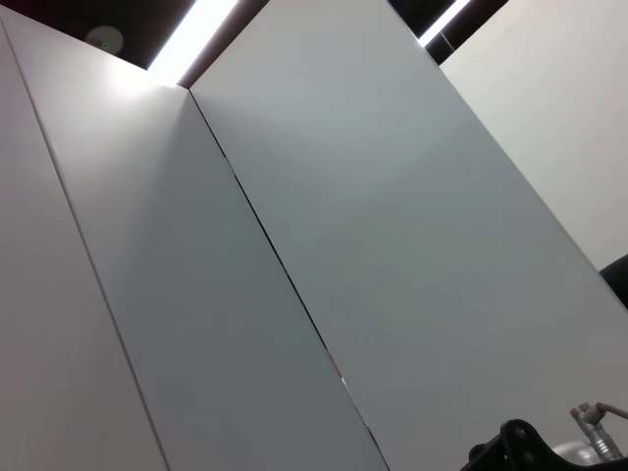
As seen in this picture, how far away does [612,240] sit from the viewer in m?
2.087

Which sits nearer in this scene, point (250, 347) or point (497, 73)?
point (250, 347)

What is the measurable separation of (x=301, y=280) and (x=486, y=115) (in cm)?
164.2

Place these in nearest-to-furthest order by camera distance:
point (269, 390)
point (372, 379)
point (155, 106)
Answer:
point (269, 390)
point (372, 379)
point (155, 106)

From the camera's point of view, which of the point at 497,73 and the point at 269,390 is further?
the point at 497,73

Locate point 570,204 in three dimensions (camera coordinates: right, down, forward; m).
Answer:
(0.948, -0.120, 2.169)

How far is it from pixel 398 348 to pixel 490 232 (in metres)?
0.219

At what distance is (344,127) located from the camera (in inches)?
38.61

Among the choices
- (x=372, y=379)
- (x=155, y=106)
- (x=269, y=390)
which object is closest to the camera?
(x=269, y=390)

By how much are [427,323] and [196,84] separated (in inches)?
25.76

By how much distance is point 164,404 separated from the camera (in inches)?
24.89

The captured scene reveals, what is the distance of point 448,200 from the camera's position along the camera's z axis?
0.874 metres

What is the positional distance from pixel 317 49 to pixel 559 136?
149.0cm

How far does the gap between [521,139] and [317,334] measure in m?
1.622

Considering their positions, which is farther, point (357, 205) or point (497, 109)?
point (497, 109)

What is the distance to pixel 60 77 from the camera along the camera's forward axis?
871 mm

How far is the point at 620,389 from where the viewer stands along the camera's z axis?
2.413ft

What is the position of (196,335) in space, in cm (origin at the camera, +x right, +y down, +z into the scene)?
(-13.6, 12.0, 74.0)

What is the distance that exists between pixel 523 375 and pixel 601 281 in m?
0.157

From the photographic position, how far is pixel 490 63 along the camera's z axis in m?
2.377

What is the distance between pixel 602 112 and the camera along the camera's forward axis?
2.132 metres

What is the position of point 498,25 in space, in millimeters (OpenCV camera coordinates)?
(753, -837, 2368)

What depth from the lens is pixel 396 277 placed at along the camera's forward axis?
908 mm
